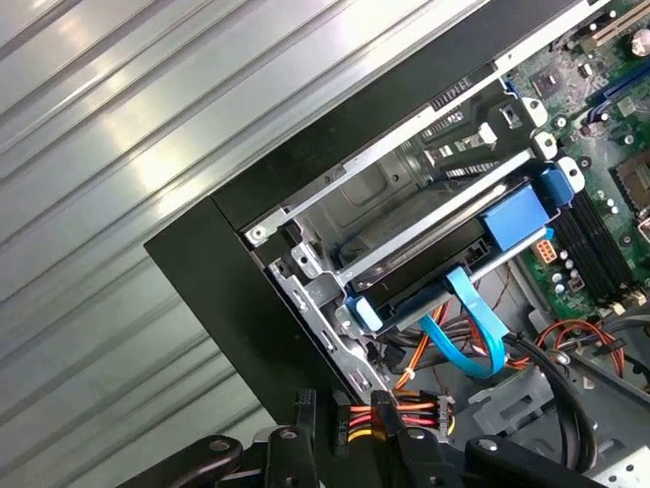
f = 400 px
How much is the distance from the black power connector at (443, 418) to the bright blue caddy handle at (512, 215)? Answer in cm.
Straight line: 9.7 cm.
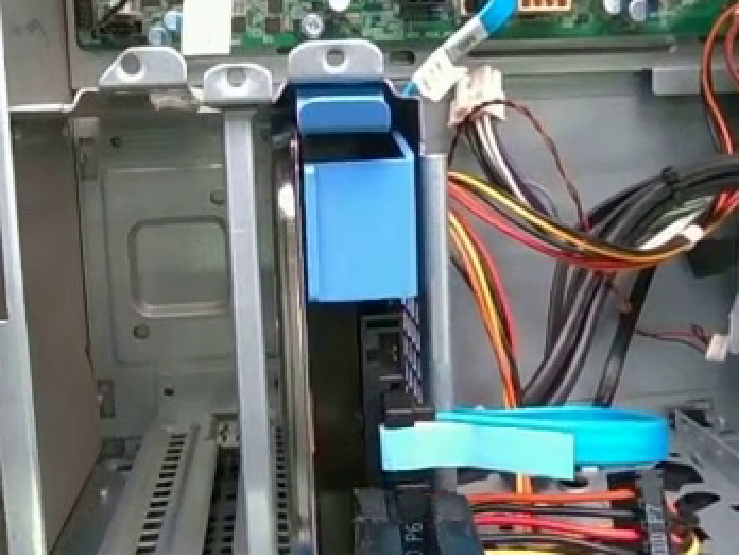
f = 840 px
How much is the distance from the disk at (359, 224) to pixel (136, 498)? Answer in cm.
Straight line: 13.7 cm.
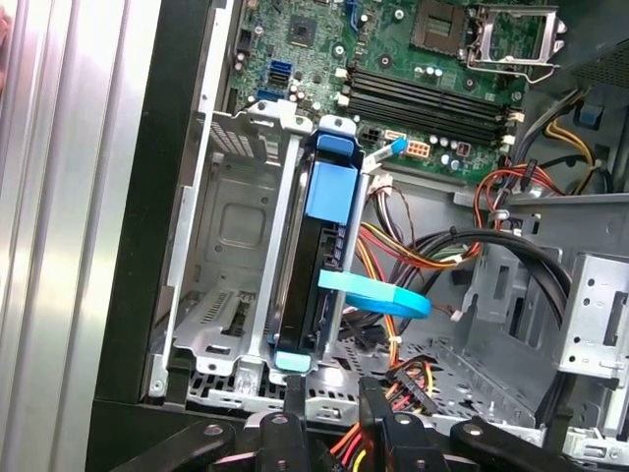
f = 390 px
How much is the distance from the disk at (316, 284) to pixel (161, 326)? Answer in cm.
Straight line: 7.4 cm.
